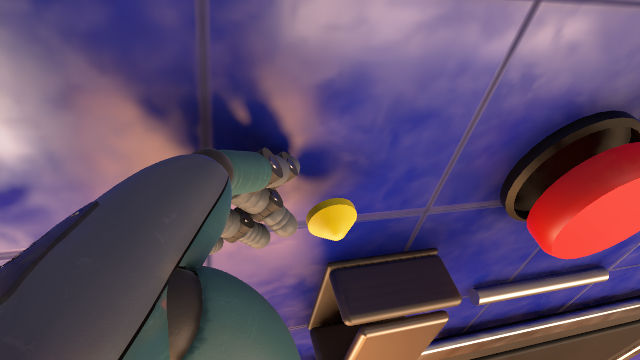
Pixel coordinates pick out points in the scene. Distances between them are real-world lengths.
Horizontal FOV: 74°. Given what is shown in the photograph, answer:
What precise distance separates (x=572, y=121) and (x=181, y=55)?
252 millimetres

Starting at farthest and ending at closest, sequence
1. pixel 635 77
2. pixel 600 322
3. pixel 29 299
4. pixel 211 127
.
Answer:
pixel 600 322, pixel 635 77, pixel 211 127, pixel 29 299

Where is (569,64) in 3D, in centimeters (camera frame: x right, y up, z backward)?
(14.4, 6.7, -24.4)

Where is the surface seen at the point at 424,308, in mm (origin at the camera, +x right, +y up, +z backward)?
(79, -97, -317)

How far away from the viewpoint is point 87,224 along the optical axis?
0.095 m

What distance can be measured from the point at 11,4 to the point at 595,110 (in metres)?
0.322

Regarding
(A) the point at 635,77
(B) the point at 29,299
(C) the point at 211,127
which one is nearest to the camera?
(B) the point at 29,299

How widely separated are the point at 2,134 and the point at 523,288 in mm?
468

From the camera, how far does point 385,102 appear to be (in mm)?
228

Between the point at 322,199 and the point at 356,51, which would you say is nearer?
the point at 356,51

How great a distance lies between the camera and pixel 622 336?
2.415ft

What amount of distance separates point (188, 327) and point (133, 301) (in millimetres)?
15

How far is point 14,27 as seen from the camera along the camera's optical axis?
15.4cm

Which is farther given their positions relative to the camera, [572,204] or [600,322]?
[600,322]

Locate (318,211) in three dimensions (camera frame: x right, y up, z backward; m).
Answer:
(-0.001, -0.018, -0.237)

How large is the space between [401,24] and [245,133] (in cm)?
9.3

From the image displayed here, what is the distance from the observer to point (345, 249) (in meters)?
0.325

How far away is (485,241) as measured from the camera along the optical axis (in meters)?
0.378

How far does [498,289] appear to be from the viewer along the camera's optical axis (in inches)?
17.54

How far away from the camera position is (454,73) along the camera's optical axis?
0.741 feet

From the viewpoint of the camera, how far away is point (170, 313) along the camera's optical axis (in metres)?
0.089

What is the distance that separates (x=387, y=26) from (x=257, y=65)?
0.063 metres

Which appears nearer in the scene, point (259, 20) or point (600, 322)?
point (259, 20)
